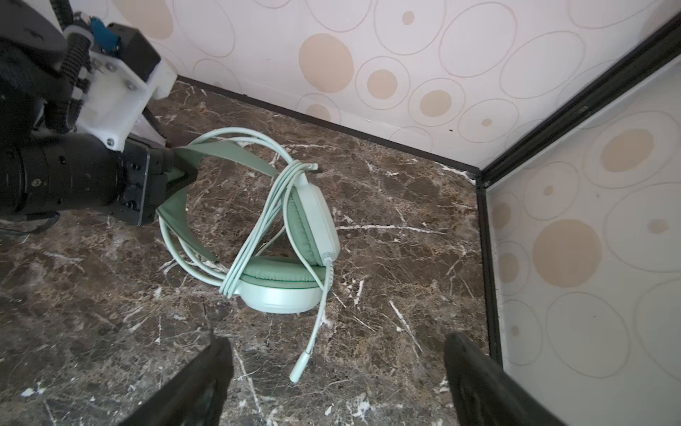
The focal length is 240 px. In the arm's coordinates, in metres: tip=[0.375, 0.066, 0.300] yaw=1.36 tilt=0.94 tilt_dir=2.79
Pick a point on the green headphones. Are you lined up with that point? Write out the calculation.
Green headphones: at (313, 217)
Going straight down, the gripper lands at: (300, 340)
Offset right in the image: about -0.001 m
Offset up in the image: about 0.106 m
Image right, in the arm's axes = (cos(yaw), sin(yaw)) = (cos(1.36), sin(1.36)) = (0.209, 0.978)
Image up, in the arm's axes = (-sin(yaw), cos(yaw)) = (-0.978, 0.209)
Move = offset right * image right + offset up * image up = -0.001 * (0.209, 0.978) + 0.106 * (-0.978, 0.209) = (-0.104, 0.021) m
New position = tip + move = (0.375, 0.066) + (-0.104, 0.021) = (0.271, 0.087) m
Distance to move = sqrt((-0.104)^2 + 0.021^2) = 0.106 m
Lined up (within 0.02 m)? 0.106 >= 0.02, so no
